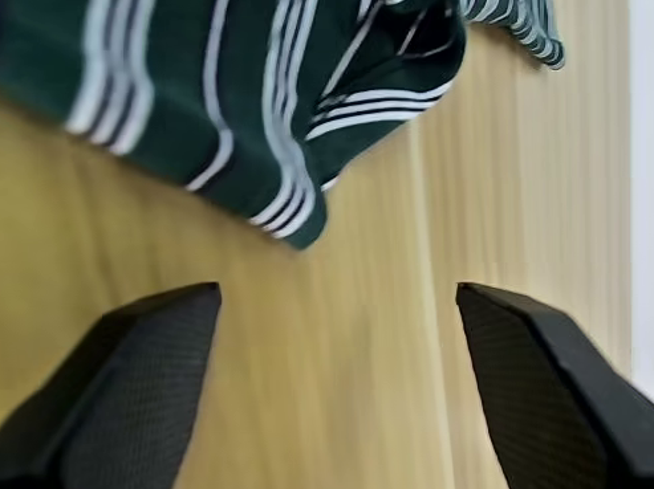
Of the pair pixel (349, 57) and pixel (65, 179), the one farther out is pixel (349, 57).
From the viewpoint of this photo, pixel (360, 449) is 152 mm away.
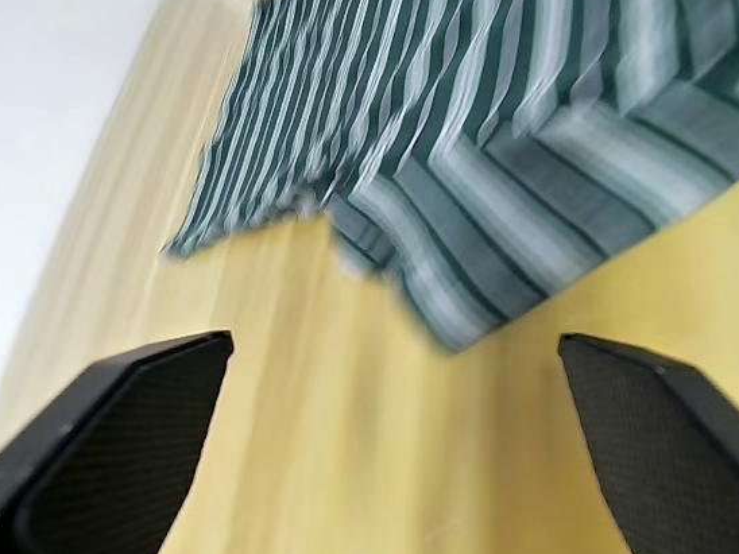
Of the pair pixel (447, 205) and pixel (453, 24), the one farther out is pixel (453, 24).
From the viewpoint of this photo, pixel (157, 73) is 565 mm away.
